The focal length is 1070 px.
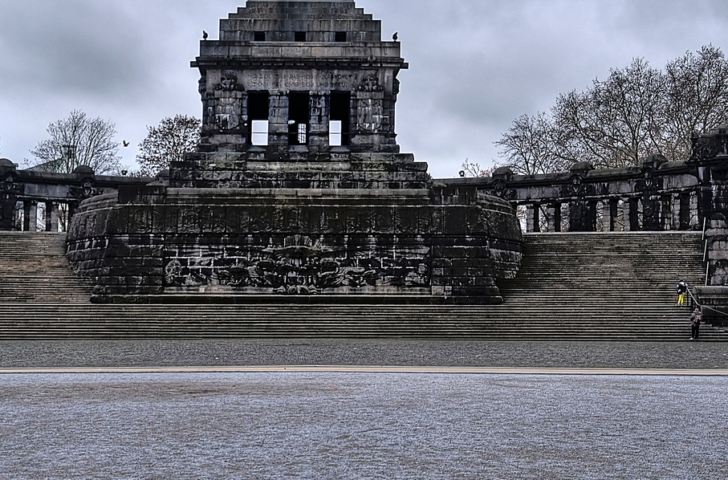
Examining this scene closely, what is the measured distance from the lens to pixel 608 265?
119ft

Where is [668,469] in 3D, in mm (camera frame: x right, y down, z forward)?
(2722, 2053, 9904)

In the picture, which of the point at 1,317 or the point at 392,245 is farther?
the point at 392,245

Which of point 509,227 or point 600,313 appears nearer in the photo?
point 600,313

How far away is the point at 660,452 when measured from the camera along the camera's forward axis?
10881mm

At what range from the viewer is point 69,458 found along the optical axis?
33.0ft

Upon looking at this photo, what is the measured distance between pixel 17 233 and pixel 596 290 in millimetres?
20653

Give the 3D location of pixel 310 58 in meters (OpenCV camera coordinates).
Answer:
(-2.26, -7.60, 44.44)

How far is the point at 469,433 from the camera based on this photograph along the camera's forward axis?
12.0m

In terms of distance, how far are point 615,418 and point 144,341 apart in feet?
54.6

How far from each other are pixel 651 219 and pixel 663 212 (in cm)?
59

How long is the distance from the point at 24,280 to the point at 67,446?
2373cm

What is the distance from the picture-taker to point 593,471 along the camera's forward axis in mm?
9797

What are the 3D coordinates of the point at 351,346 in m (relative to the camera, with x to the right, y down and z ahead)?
(-0.31, 2.59, 26.40)

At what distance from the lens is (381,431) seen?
12081 millimetres

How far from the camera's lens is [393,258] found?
35.4 metres

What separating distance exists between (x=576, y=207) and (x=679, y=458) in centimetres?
3724

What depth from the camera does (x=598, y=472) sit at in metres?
9.75

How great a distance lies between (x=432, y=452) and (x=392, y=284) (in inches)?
965

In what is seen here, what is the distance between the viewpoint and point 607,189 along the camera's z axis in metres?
46.4

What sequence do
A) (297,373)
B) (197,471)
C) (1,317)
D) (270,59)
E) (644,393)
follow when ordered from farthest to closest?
(270,59) > (1,317) > (297,373) > (644,393) > (197,471)

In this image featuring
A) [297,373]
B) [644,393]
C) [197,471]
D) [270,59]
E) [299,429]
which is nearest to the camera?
[197,471]

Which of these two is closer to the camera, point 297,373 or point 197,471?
point 197,471
